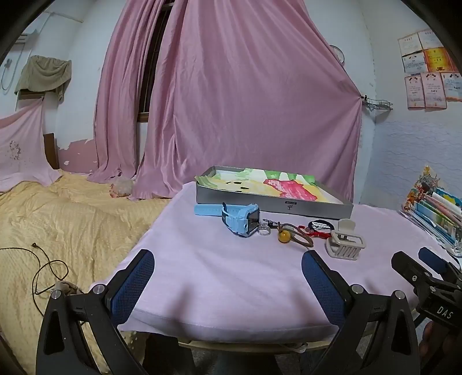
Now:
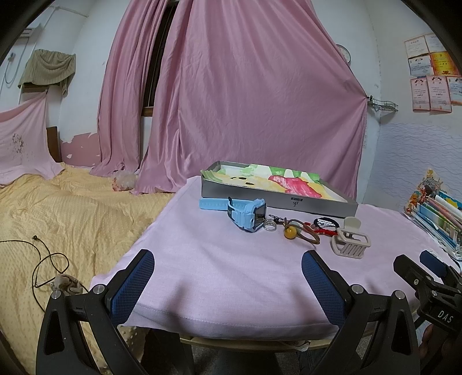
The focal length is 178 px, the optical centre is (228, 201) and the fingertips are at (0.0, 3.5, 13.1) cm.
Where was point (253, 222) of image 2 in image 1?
[247, 227]
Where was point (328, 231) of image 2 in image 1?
[322, 234]
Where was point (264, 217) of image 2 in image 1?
[258, 222]
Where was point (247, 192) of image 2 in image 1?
[241, 197]
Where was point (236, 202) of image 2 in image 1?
[230, 208]
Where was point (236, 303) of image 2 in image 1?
[231, 307]
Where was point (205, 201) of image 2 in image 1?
[199, 207]
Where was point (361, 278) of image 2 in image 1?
[360, 279]
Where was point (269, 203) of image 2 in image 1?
[263, 208]
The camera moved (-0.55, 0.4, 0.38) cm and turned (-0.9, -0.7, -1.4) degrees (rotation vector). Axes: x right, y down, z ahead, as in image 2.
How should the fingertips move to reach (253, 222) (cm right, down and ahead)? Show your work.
Same point in image 1: (247, 227)
Lens distortion: small
With the camera's turn undone = (247, 227) rotated by (0.9, 0.7, 1.4) degrees = (249, 225)
Shift in x = 249 - 253 = -4 px, too small to triangulate
Estimated depth: about 24.1 cm
Right of the camera: about 3.4 cm
Down from the camera: about 3.0 cm
From the fingertips = (right, down, depth) - fingertips = (3.4, 3.0, 24.1) - (0.0, 3.5, 13.1) = (3.4, -0.5, 11.0) cm
Between the fingers? no
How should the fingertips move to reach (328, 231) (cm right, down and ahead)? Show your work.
Same point in image 1: (322, 234)
Lens distortion: too large to triangulate
Estimated depth: about 25.7 cm
Right of the camera: about 16.4 cm
Down from the camera: about 5.1 cm
From the fingertips = (right, down, depth) - fingertips = (16.4, 5.1, 25.7) - (0.0, 3.5, 13.1) = (16.4, 1.6, 12.6) cm
Between the fingers? no
